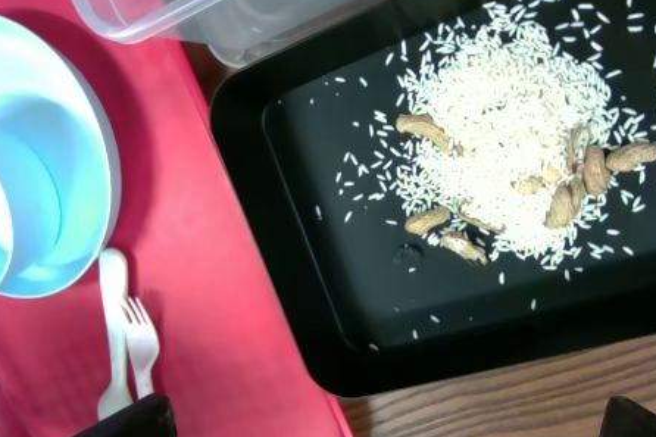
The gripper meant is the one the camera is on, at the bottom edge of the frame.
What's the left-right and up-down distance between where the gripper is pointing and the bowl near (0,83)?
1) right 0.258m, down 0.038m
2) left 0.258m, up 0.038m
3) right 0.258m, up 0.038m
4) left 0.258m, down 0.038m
2
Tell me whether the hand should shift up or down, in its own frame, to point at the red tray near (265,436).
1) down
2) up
1
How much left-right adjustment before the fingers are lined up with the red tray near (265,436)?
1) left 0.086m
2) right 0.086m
1
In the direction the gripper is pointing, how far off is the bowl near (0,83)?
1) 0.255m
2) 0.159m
1
